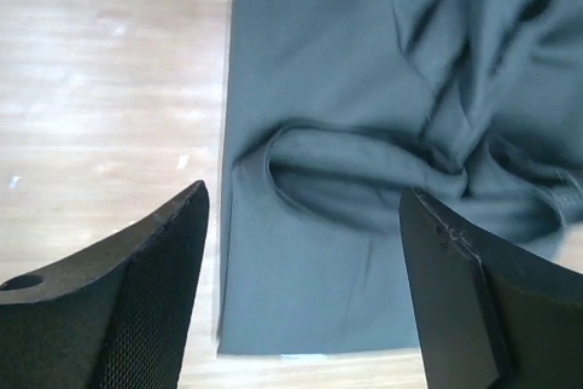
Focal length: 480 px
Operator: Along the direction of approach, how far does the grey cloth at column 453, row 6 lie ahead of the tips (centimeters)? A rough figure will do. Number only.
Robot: 10
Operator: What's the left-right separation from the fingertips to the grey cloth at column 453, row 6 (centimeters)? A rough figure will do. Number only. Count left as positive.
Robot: -6
